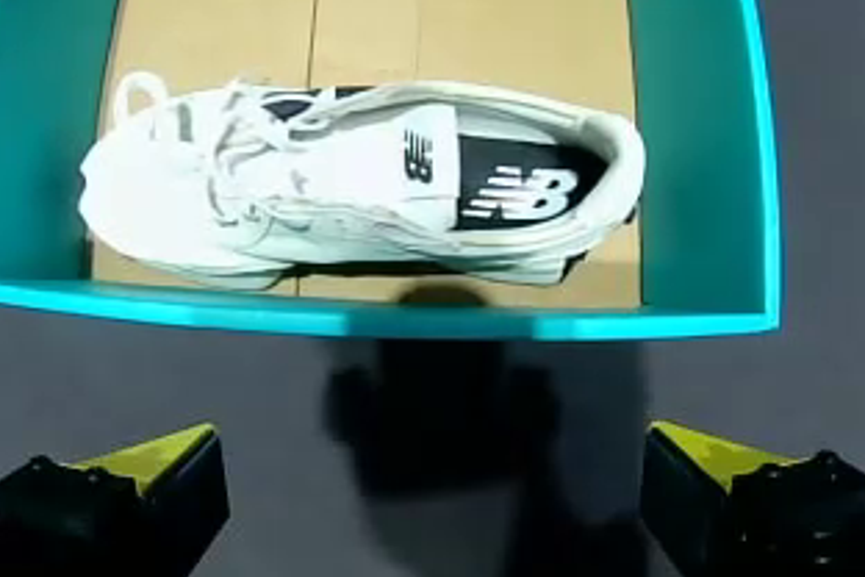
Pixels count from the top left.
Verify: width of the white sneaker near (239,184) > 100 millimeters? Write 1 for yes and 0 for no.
0

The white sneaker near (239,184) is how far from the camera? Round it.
10 inches.

